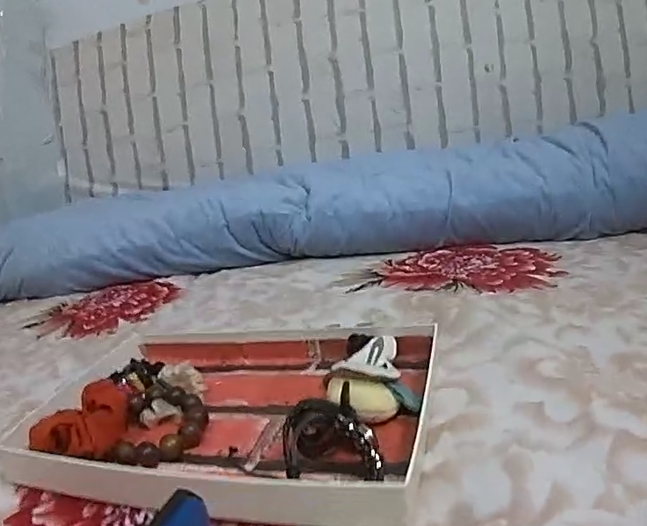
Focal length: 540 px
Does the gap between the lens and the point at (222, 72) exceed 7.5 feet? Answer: no
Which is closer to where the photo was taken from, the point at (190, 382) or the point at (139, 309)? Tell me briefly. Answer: Looks like the point at (190, 382).
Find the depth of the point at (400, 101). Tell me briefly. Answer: Approximately 4.2 feet.
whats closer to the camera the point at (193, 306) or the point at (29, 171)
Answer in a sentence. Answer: The point at (193, 306) is nearer.
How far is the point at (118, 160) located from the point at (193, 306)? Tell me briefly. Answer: Roughly 2.7 feet.
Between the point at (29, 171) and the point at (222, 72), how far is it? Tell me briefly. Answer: Looks like 2.2 feet.
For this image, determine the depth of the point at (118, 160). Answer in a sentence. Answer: The depth is 4.7 feet.
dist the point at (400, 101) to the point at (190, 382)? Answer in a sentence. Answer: It's about 3.3 feet.
